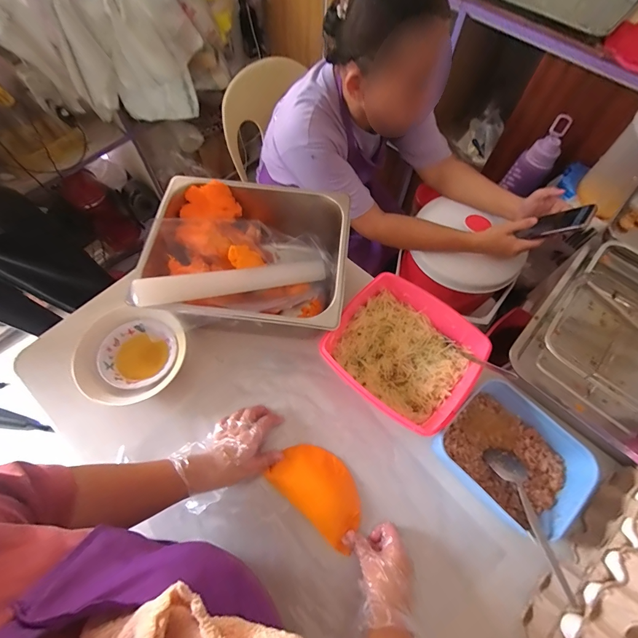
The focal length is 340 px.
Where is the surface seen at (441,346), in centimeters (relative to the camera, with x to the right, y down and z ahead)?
(20.2, 4.5, 56.7)

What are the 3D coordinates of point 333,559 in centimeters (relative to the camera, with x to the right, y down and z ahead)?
(2.1, 35.6, 50.5)

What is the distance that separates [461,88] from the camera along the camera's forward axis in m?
1.21

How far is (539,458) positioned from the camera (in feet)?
1.79

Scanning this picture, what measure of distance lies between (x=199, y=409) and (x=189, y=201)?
373mm

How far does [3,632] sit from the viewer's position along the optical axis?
173 mm

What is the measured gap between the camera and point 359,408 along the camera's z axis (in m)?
0.58

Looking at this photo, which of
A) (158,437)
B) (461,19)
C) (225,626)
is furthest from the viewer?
(461,19)

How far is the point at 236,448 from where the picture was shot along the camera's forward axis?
50.9 centimetres

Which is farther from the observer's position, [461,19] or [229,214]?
[461,19]

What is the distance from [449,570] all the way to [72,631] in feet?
1.59

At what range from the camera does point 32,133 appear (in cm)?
100.9

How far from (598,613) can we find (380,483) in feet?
0.92

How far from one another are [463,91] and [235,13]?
33.32 inches

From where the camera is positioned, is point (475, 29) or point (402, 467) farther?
point (475, 29)

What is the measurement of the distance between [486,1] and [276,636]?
4.034 ft

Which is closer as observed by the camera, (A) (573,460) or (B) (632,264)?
(A) (573,460)

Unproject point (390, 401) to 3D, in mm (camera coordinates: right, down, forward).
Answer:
(117, 134, 556)

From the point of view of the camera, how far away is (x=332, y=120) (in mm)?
698

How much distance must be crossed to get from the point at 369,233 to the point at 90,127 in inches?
42.15

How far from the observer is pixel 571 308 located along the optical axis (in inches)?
24.71

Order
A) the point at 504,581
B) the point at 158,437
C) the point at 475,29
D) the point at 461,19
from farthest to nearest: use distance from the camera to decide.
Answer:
the point at 475,29, the point at 461,19, the point at 158,437, the point at 504,581

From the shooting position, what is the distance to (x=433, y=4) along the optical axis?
0.53m
